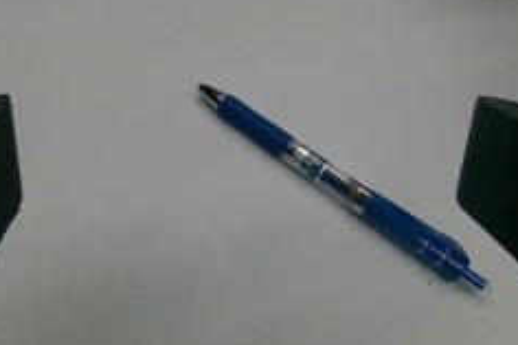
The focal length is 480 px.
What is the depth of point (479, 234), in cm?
21.1
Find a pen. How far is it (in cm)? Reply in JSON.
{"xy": [433, 247], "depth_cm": 19.3}
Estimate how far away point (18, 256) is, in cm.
17.8
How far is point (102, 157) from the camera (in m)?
0.213
